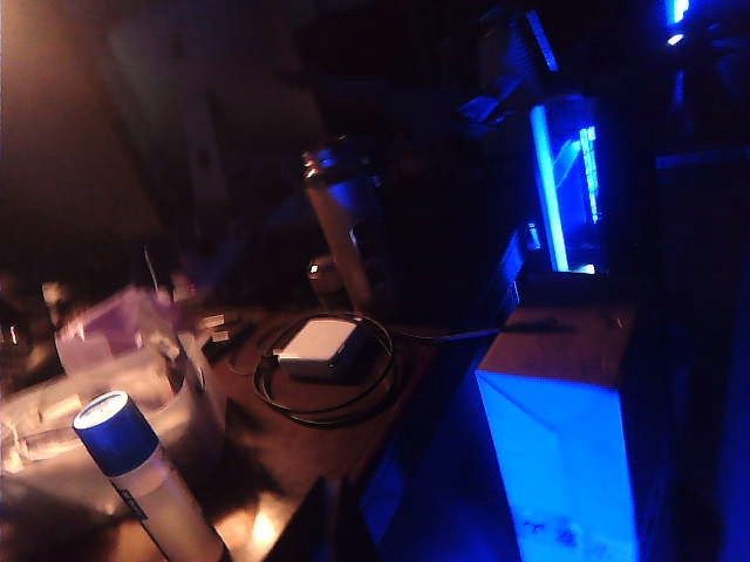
the glue at <145, 475> side-to-side offset from the jaws (millimeters; positive means right)	-150
the glue at <145, 475> forward distance from tips along the approach axis (millimeters)	167
